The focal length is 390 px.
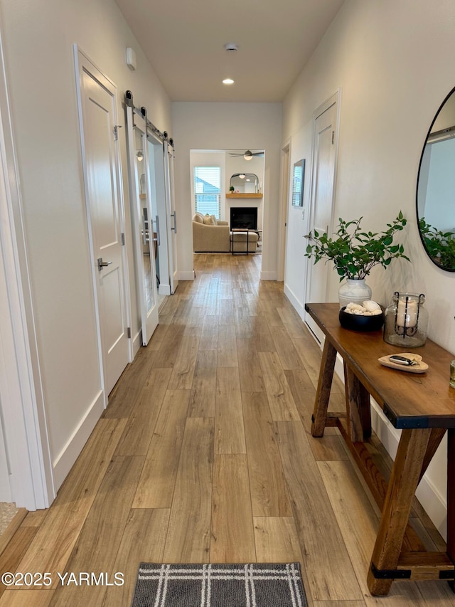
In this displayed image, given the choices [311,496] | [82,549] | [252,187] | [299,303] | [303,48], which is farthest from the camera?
[252,187]

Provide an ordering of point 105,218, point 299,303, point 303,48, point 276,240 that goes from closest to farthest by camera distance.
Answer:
point 105,218
point 303,48
point 299,303
point 276,240

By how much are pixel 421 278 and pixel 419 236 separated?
0.19 meters

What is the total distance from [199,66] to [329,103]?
5.64 ft

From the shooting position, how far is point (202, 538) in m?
1.54

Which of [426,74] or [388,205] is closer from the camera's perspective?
[426,74]

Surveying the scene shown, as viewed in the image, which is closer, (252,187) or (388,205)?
(388,205)

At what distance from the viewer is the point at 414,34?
176 cm

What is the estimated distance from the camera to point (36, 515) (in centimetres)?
165

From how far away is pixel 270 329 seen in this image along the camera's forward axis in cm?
405

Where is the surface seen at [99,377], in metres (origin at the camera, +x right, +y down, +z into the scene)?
(-0.80, 0.47, 2.44)

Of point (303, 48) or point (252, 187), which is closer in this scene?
point (303, 48)

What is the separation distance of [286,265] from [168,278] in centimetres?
167

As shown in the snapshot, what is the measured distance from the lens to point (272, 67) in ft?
13.5

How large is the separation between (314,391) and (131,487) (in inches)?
56.7

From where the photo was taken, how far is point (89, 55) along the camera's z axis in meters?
2.24

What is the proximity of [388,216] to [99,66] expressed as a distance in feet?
6.42

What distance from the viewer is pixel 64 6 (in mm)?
1875

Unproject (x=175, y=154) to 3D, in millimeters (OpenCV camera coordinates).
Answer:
(-792, -2295, 5957)

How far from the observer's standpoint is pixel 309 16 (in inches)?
115

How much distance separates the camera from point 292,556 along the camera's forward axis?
4.82 ft

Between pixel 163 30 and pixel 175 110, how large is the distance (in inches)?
104

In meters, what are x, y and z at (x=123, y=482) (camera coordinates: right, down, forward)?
(-0.50, 0.85, 1.85)
